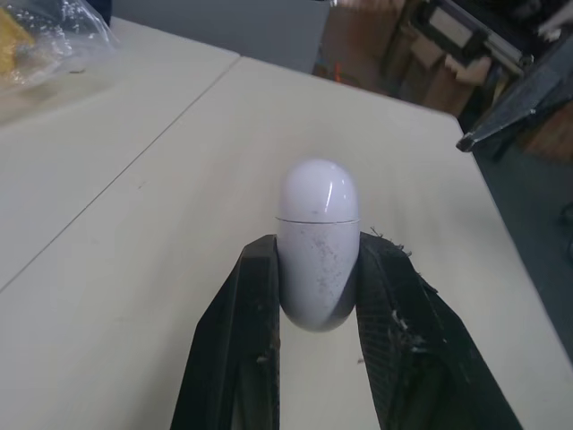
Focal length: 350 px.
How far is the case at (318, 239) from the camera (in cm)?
8.1
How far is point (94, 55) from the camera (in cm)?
37.6
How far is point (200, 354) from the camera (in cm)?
6.2
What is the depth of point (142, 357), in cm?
19.7
